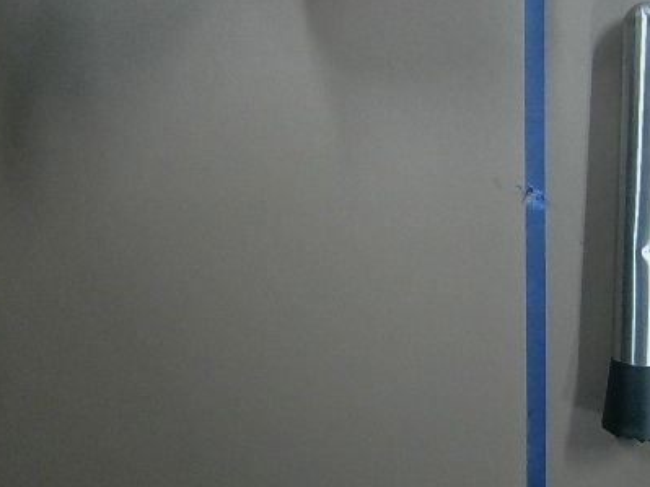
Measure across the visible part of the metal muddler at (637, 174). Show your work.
Actual span ≈ 20.5 cm
Edge pixels: (636, 438), (639, 5)
Span in the image = sqrt((639 - 636)^2 + (438 - 5)^2) = 433 px
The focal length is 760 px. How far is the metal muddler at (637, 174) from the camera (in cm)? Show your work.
Depth = focal length * actual span / span in the image = 760 * 20.5 / 433 = 36.0 cm
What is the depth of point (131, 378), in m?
0.393
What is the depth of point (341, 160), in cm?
38.4
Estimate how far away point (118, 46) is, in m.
0.386
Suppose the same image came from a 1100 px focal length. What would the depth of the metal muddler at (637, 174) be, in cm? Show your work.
Depth = focal length * actual span / span in the image = 1100 * 20.5 / 433 = 52.1 cm
